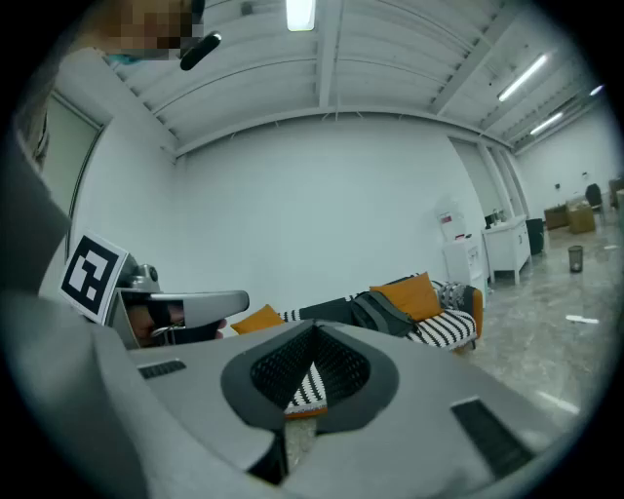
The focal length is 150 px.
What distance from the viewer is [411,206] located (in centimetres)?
141.2

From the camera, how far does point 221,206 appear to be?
4.573 ft

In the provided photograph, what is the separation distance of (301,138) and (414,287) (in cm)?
192.9

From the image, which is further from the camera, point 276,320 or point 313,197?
point 313,197

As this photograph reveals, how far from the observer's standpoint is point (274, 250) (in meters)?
1.35

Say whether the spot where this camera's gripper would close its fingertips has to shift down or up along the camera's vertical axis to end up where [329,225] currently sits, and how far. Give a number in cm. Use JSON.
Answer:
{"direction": "up", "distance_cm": 27.4}

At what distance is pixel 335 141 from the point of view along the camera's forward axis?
1486 millimetres

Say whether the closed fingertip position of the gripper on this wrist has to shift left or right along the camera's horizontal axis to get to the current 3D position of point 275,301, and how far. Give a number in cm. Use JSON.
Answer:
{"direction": "left", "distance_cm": 33.4}

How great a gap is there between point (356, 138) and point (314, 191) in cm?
91.5

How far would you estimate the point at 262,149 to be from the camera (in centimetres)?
146.6

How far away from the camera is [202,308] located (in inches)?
4.19

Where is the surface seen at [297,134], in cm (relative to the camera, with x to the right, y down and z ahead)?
(-17.1, -137.3, 149.2)

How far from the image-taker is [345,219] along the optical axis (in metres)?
1.39

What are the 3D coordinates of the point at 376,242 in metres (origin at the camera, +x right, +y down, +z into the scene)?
(0.632, -0.064, 1.367)

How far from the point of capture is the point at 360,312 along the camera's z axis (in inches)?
39.48

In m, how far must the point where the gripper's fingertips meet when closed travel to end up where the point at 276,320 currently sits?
1.09

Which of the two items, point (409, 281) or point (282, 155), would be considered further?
point (282, 155)

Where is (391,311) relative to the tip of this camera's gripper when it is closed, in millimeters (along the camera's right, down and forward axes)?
(548, 376, 783)

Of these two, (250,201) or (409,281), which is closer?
(409,281)

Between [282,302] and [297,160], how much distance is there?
4.837 feet

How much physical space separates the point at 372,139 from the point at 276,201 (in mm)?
1416

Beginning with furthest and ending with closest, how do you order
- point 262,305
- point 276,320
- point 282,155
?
point 282,155 > point 262,305 > point 276,320

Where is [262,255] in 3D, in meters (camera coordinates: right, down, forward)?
(-0.466, 0.067, 1.345)

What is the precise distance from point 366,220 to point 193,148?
226.0 centimetres

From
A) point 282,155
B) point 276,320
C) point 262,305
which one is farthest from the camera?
point 282,155

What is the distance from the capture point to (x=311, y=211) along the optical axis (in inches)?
54.96

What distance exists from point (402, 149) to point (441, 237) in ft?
3.91
